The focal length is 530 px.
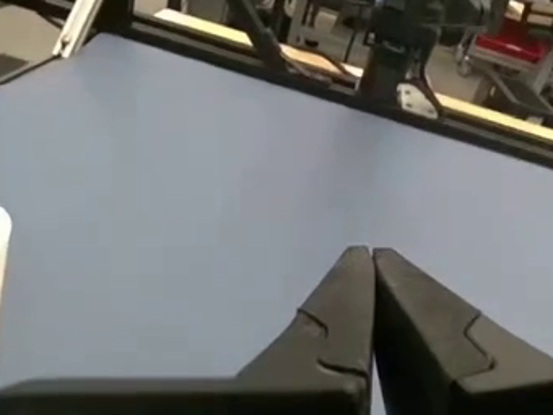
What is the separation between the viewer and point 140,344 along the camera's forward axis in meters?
0.31

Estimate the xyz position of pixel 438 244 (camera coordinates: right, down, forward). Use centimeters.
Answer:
(14.4, 3.3, 46.1)

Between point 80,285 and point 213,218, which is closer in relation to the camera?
point 80,285

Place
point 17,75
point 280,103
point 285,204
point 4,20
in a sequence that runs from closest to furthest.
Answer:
point 285,204 < point 17,75 < point 280,103 < point 4,20

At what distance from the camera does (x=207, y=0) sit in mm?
2771

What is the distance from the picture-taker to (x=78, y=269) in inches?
13.58

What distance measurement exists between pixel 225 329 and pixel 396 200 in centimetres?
24.5

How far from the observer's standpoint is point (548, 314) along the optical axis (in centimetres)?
41.5

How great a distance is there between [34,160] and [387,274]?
15.69 inches

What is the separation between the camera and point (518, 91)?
7.431ft

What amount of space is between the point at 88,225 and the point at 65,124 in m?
0.14

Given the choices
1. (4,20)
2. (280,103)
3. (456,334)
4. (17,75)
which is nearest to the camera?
(456,334)

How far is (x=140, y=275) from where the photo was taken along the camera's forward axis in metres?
0.35

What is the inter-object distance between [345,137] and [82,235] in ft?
1.07

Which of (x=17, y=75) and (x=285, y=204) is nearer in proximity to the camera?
(x=285, y=204)

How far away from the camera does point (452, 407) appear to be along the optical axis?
2.35 inches

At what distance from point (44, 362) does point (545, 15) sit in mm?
402

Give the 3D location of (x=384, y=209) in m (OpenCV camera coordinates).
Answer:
(0.102, 0.001, 0.490)

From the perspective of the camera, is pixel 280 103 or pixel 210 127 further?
pixel 280 103

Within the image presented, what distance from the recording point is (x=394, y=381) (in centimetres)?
8.4

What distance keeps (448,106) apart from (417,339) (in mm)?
726

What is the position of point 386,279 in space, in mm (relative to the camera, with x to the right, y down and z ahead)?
(19, 12, 90)

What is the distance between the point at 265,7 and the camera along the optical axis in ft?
9.25
